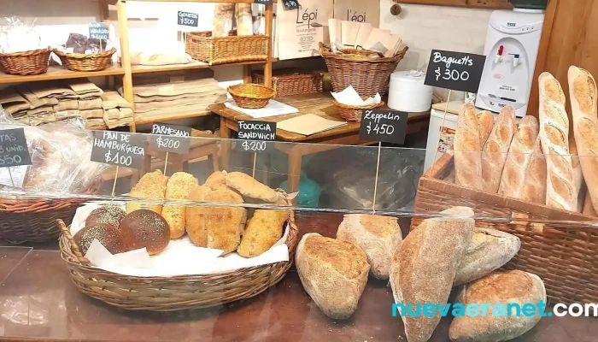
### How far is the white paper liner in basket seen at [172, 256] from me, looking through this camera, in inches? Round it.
66

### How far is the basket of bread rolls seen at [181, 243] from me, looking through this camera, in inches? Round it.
68

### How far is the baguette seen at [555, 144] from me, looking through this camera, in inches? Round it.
72

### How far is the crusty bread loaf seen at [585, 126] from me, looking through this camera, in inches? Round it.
73

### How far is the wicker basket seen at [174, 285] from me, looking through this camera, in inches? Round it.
62

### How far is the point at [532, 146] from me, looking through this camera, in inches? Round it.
74

